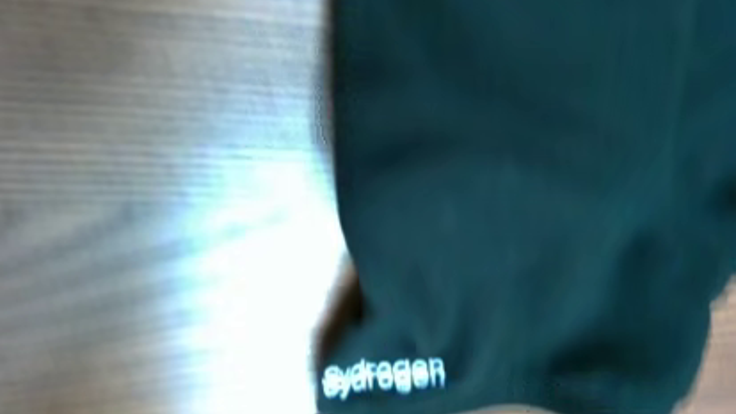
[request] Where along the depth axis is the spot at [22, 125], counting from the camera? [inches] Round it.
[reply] Roughly 6 in from the viewpoint.
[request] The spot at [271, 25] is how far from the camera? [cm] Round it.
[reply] The depth is 16 cm.
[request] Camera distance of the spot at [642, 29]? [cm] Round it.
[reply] It's 18 cm away.
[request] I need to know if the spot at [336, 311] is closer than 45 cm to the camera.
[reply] Yes
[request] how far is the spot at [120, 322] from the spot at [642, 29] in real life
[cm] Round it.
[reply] Around 19 cm.
